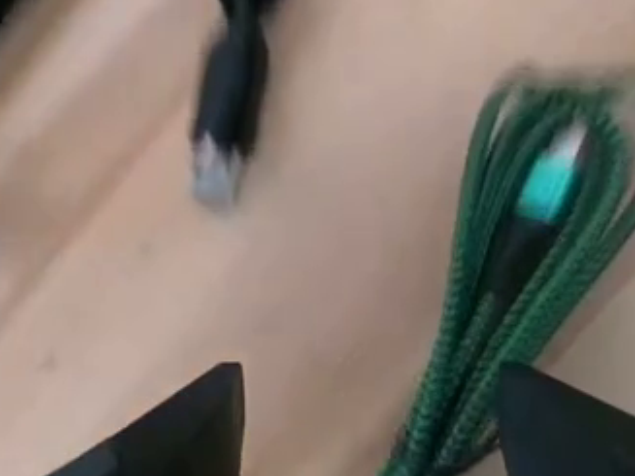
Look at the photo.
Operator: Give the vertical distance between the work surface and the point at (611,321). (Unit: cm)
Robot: 0.0
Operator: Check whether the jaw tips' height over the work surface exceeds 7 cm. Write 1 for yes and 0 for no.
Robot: 0
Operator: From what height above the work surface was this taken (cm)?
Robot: 13.9
